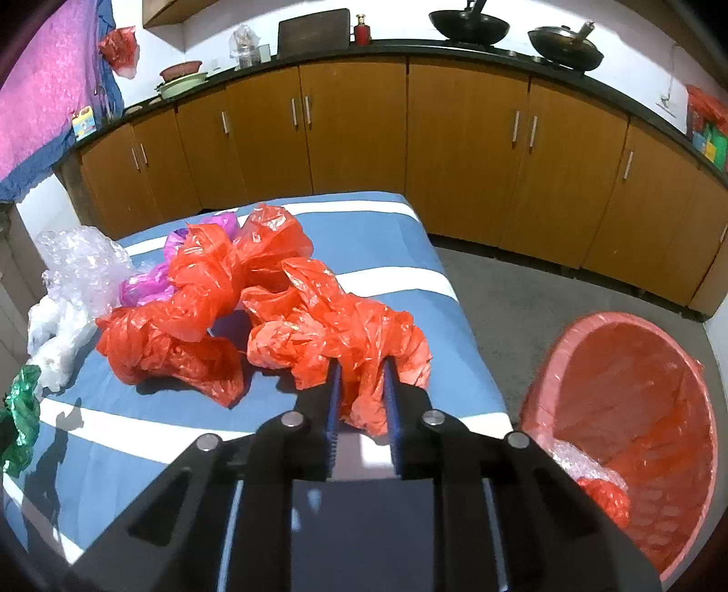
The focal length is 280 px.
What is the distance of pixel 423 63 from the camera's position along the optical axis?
609mm

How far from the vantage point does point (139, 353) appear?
12.9 cm

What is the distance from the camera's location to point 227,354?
0.15 meters

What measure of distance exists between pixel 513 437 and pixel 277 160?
118.8 cm

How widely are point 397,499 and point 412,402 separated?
0.08 m

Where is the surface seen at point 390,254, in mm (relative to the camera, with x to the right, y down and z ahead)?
(25, -38, 249)

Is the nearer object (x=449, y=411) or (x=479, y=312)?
(x=449, y=411)

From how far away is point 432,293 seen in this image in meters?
0.21

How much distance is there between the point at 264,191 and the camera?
1145mm

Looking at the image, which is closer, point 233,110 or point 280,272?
point 280,272

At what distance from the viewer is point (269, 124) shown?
35.56 inches

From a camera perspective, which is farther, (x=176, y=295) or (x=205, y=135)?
(x=205, y=135)

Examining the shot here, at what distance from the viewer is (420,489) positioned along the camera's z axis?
118 mm

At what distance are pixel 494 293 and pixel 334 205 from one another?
775mm

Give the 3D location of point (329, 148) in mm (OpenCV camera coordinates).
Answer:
(-122, -546, 919)

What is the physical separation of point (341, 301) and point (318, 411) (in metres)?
0.06

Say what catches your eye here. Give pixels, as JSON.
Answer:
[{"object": "red bin", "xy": [637, 410]}]

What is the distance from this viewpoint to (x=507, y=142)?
69.7 centimetres
